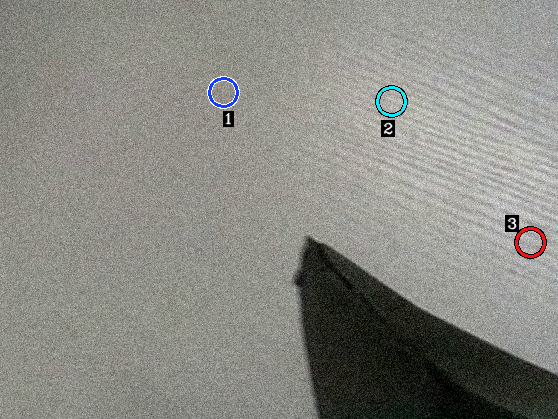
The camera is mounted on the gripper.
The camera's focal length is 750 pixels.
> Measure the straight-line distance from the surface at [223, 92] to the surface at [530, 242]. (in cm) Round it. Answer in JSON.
{"value_cm": 14}
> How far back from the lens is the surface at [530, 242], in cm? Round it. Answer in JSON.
{"value_cm": 29}
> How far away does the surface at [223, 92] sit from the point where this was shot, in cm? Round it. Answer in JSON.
{"value_cm": 33}
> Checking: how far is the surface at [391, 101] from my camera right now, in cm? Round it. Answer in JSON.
{"value_cm": 31}
